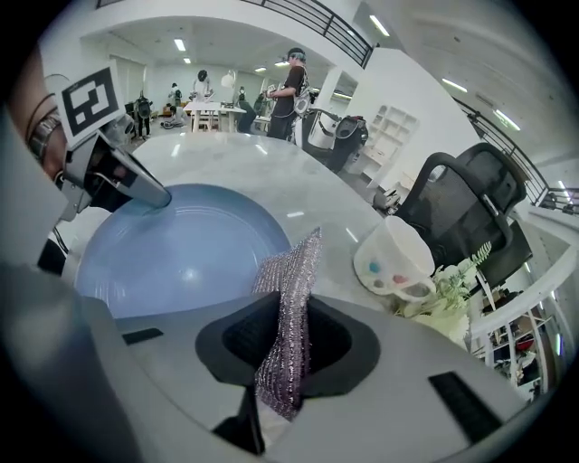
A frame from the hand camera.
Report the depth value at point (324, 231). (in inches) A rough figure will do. 10 inches
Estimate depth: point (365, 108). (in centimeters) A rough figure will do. 251 centimeters
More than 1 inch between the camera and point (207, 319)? Yes
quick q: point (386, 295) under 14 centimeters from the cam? No
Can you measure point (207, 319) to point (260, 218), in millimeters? 139 millimeters
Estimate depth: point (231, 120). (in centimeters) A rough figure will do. 118 centimeters
